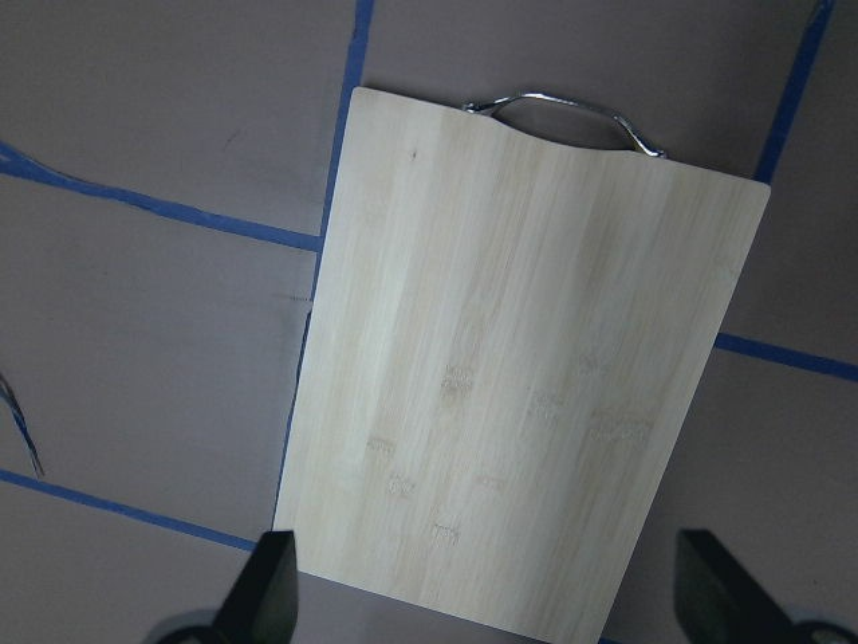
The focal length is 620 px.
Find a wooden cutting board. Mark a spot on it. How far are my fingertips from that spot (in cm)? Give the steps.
Where the fingertips would meet: pixel (480, 547), depth ≈ 16.0 cm
Wooden cutting board: pixel (523, 298), depth ≈ 37.6 cm
Ahead = object depth − fingertip depth = 37.6 − 16.0 = 21.6 cm
Right of the fingertips ≈ 4.3 cm
Down from the fingertips ≈ -7.3 cm
Distance = √(ahead² + right² + down²) = √(21.6² + 4.3² + (-7.3)²) = 23.2 cm
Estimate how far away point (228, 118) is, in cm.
38.2
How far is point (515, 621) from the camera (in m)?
0.436
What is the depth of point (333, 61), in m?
0.365
